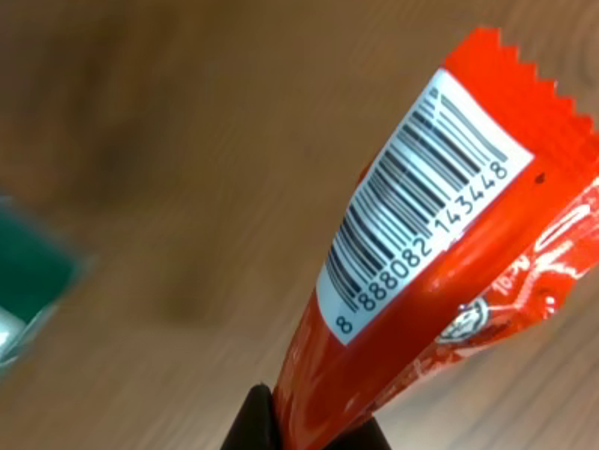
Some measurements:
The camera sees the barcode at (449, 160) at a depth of 2.6 inches.
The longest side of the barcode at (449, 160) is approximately 1.4 inches.
